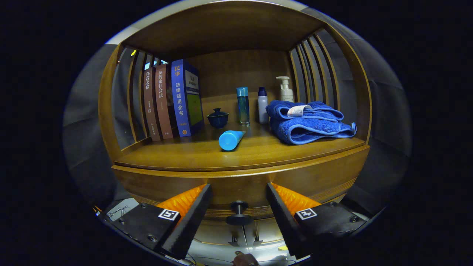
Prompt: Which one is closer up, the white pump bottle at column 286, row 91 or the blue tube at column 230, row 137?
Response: The blue tube.

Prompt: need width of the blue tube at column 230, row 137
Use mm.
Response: 29 millimeters.

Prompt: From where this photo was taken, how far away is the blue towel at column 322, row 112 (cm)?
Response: 20 centimeters.

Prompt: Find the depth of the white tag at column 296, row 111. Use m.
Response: 0.20 meters.

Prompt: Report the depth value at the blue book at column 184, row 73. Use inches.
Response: 12 inches.

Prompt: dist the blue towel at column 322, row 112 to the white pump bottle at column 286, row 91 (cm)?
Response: 22 centimeters.

